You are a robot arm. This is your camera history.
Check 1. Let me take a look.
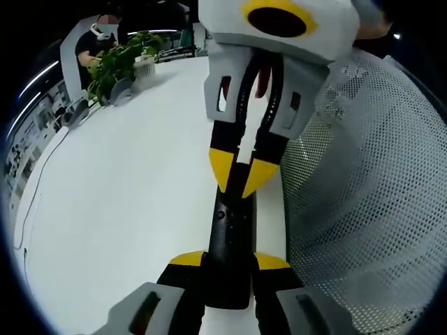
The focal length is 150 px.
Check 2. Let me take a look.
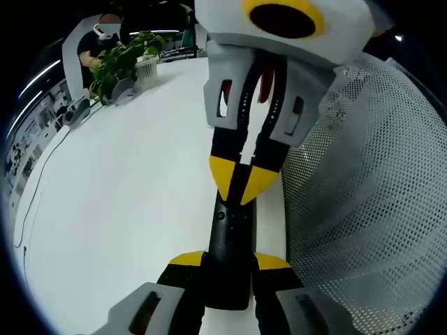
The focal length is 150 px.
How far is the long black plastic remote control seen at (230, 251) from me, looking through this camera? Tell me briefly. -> About 4.4 inches from the camera.
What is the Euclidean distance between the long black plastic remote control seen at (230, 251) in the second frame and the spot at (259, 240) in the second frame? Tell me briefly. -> 1.3 inches
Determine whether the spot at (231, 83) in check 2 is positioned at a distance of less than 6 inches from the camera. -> yes
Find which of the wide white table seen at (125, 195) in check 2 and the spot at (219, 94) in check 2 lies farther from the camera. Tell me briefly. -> the wide white table seen at (125, 195) in check 2
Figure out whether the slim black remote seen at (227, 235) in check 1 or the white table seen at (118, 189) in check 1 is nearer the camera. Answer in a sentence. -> The slim black remote is closest.
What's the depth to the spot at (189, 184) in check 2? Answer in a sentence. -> It's 6.6 inches away.
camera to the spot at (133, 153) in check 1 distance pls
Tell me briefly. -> About 7.7 inches.
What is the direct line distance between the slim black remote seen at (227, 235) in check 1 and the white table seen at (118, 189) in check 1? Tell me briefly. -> Estimated: 6.3 inches.
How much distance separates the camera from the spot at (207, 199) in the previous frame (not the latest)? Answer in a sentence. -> That's 6.2 inches.
